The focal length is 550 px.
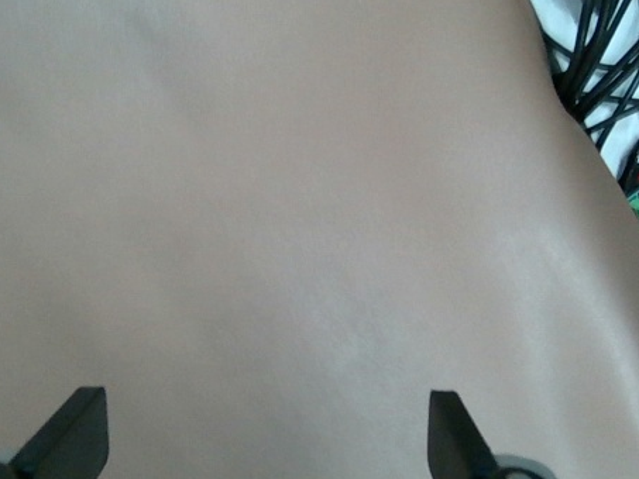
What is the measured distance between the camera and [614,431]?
17.45 inches

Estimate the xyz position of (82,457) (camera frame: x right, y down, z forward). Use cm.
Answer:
(-5.9, 5.4, 13.6)

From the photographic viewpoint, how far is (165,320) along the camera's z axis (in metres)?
0.335

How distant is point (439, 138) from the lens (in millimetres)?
349

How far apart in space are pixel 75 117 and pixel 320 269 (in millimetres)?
170

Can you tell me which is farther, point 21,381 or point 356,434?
point 356,434

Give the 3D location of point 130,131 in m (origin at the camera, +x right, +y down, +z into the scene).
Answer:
(-0.108, -0.062, 0.305)

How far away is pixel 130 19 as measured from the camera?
291mm

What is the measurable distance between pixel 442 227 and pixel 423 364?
96mm

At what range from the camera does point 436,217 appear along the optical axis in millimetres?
361

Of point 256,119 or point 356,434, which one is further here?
point 356,434

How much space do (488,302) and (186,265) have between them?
206mm

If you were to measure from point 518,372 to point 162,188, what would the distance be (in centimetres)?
28.1

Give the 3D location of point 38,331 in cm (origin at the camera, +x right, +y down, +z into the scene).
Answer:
(-16.7, 5.5, 32.1)

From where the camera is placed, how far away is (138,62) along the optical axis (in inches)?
11.72

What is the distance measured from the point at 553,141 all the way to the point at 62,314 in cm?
33.4

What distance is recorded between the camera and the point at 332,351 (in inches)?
14.35

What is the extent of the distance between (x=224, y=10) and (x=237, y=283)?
0.529 feet

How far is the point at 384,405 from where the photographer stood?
383 mm

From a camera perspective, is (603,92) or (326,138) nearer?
(326,138)

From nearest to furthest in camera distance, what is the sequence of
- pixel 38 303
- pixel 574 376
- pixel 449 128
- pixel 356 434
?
pixel 38 303, pixel 449 128, pixel 356 434, pixel 574 376

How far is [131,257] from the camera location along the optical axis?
322 mm

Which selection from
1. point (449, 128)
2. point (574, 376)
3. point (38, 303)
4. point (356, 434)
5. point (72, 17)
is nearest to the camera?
point (72, 17)
